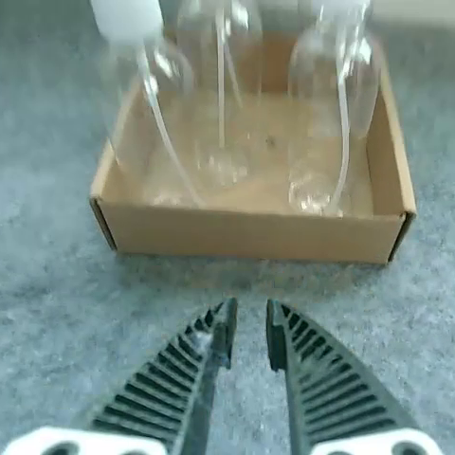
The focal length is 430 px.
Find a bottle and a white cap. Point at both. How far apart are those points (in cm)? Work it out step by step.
Bottle: pixel (334, 114), depth ≈ 30.5 cm
White cap: pixel (125, 21), depth ≈ 14.3 cm
Gap in the image plane ≈ 9.2 cm
Depth gap = 30.5 - 14.3 = 16.2 cm
Total distance = √(gap in the image plane² + depth gap²) = √(9.2² + 16.2²) = 18.6 cm
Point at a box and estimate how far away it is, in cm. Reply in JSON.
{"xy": [249, 225], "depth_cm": 20.5}
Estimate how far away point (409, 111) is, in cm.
31.4
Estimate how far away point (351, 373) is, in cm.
9.3
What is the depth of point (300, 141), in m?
0.288
